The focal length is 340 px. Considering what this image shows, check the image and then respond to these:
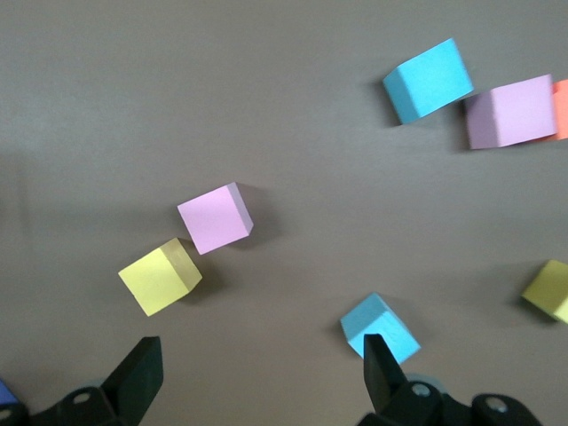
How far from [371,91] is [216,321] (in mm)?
353

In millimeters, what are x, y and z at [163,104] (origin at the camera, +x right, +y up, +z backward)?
(-150, 135, -420)

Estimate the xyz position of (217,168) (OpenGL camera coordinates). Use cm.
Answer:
(-8.5, 5.8, -42.9)

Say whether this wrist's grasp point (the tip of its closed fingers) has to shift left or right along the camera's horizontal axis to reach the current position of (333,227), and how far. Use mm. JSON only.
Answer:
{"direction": "right", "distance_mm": 70}

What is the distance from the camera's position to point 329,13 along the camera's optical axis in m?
0.40

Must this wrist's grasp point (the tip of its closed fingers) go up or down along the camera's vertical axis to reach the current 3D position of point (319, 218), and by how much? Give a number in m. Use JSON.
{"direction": "up", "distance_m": 0.054}

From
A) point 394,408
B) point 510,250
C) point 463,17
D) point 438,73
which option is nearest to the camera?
point 394,408

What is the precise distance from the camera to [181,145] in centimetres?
42.6

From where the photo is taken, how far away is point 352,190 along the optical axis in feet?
1.41

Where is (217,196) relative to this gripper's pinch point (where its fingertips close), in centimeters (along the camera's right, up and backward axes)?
(-6.3, 7.9, -20.7)

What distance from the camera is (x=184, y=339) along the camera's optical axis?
460 mm

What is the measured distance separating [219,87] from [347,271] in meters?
0.28

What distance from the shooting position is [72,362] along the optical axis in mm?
468

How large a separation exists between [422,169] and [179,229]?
31.6 cm

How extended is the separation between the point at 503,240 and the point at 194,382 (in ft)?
1.48

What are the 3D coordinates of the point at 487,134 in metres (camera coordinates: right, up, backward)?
(0.225, 0.089, -0.381)

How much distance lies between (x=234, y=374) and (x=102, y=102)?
391mm

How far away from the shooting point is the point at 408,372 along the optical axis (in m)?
0.46

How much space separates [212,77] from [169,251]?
215 mm

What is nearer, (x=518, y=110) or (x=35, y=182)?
(x=518, y=110)

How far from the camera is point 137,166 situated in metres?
0.43

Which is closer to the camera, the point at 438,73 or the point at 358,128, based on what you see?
the point at 438,73

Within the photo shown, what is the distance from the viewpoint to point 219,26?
1.334 feet

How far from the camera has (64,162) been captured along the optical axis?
0.43m

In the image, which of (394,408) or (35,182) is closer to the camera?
(394,408)

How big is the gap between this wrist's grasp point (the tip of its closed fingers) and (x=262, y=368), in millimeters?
335

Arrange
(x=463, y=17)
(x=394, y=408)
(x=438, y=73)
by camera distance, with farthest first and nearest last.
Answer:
(x=463, y=17)
(x=438, y=73)
(x=394, y=408)
